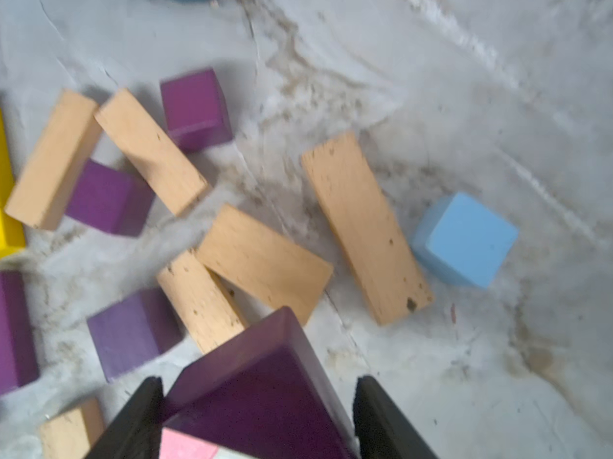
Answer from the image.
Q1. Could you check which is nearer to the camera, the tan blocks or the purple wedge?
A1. the purple wedge

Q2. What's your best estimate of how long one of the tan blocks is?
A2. 5.9 cm

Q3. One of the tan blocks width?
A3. 3.0 cm

